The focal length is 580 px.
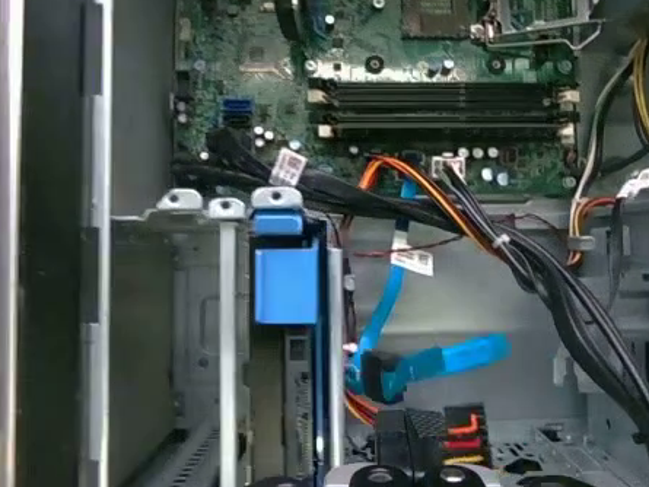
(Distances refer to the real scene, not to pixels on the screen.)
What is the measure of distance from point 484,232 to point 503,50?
130 mm

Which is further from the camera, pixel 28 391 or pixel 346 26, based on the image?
pixel 346 26

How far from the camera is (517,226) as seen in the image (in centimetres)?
35.0

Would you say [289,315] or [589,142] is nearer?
[289,315]

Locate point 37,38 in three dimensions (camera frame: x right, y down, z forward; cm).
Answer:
(-9.5, -6.8, 19.4)

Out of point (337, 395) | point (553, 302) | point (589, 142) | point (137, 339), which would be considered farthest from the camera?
point (589, 142)

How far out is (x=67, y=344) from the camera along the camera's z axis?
19.4cm

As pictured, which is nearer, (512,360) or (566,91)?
(566,91)

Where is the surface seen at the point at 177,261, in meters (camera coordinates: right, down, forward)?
(-0.090, 0.011, 0.366)

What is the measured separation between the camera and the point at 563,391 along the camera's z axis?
0.358 meters

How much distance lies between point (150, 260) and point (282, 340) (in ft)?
0.457

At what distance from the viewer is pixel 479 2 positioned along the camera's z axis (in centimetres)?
34.6

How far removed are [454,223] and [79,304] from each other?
0.180 metres

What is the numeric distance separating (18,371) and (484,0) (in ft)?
1.030

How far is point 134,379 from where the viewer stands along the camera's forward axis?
0.942 feet

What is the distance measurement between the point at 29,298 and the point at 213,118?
184mm

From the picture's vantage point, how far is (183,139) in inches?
13.84

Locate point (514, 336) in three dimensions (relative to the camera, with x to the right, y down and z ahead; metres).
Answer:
(0.120, 0.059, 0.361)

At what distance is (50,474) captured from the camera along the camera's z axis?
193 millimetres

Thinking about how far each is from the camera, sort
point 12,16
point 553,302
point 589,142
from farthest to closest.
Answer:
point 12,16 → point 589,142 → point 553,302

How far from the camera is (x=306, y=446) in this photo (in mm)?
213

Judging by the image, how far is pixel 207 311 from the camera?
36.6 cm

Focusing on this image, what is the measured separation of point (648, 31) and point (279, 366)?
285 millimetres
